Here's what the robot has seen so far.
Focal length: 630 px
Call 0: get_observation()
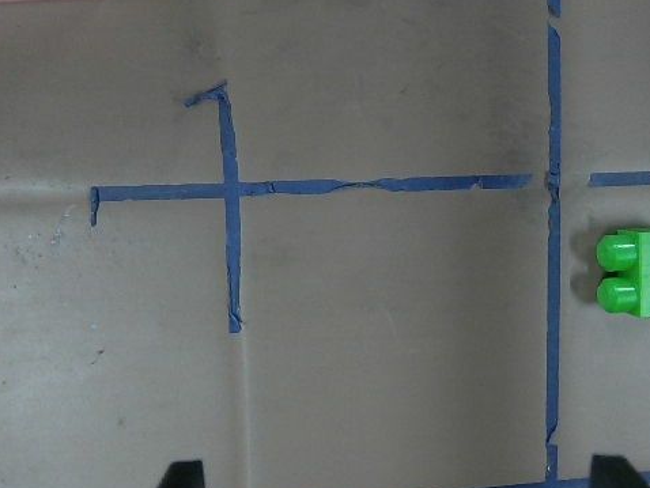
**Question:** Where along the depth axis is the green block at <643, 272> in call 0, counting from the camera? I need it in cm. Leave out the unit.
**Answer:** 44.6

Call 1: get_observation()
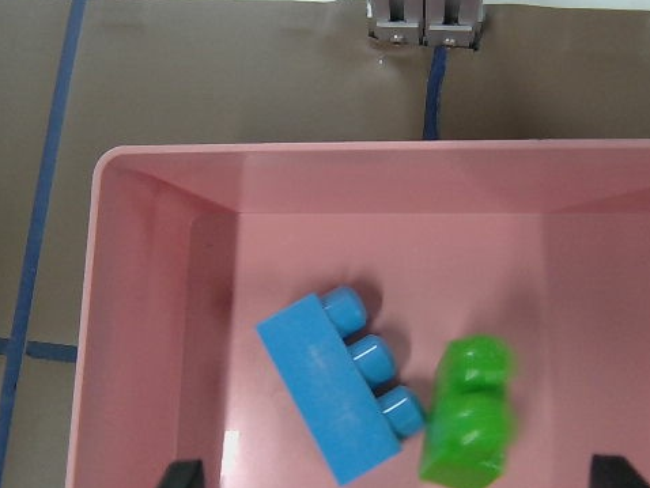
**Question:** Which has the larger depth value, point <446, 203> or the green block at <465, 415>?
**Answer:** point <446, 203>

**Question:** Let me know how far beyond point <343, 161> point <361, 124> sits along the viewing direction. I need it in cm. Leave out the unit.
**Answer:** 9.2

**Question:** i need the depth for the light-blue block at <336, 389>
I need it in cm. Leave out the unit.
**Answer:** 33.5

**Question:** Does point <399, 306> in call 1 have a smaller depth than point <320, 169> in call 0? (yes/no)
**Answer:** yes

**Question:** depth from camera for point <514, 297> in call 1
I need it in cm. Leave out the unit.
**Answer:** 36.1

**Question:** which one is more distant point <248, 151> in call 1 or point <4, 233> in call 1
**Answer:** point <4, 233> in call 1

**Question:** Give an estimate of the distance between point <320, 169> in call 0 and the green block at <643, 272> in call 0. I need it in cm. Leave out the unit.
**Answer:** 24.4

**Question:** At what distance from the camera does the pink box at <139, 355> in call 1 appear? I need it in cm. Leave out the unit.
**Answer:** 33.7

